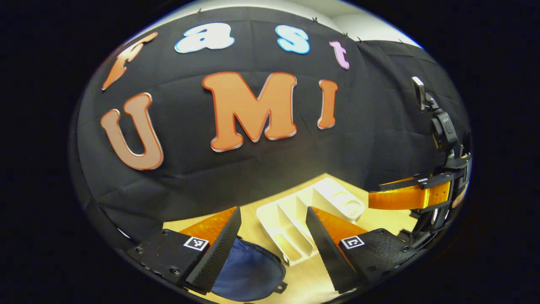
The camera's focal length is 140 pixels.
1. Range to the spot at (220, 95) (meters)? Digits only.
0.395
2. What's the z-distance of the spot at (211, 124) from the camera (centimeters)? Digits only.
42.8
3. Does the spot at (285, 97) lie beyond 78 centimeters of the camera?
no
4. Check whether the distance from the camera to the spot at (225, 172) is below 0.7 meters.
yes
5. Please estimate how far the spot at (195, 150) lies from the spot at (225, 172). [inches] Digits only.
6.4
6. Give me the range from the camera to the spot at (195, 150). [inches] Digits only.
17.6
